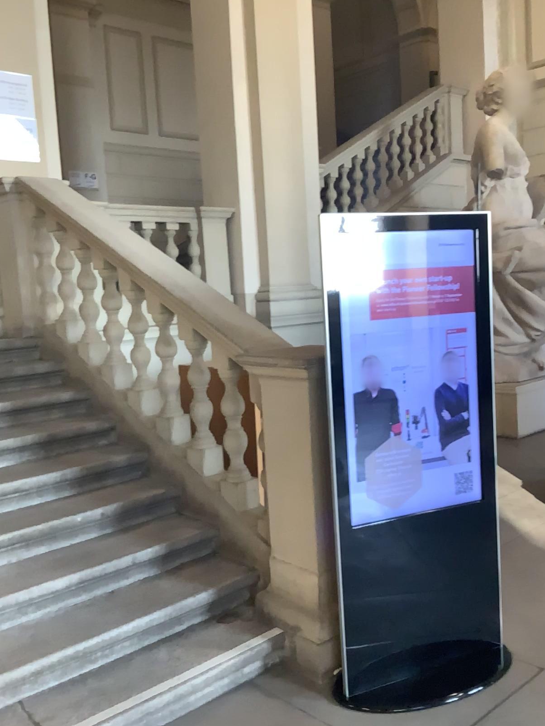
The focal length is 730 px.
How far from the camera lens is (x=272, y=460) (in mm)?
3064

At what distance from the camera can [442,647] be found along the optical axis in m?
2.93

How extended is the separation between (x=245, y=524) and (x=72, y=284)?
205 centimetres

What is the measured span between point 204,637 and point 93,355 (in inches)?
78.8

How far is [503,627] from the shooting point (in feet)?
10.5

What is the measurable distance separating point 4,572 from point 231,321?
1.43 metres

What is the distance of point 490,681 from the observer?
2769 millimetres

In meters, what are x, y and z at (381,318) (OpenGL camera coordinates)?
(0.41, 0.17, -2.74)

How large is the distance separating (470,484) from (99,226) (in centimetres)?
251

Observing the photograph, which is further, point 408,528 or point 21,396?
point 21,396

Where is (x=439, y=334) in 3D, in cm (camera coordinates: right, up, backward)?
(66, 11, -286)

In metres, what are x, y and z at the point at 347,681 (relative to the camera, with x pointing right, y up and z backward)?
(0.28, -1.17, -2.68)

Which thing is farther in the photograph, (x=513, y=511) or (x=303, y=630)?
(x=513, y=511)

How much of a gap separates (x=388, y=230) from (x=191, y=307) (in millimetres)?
1144

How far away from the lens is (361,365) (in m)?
2.72

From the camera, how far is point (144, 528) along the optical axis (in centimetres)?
351

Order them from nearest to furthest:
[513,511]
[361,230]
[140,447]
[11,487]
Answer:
[361,230], [11,487], [140,447], [513,511]

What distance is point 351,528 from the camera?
2732 millimetres

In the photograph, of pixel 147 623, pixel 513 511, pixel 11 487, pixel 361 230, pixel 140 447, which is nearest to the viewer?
pixel 361 230

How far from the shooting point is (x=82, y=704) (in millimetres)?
2558

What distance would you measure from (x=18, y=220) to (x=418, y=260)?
3.22 m

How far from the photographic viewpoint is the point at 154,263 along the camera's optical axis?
12.6ft
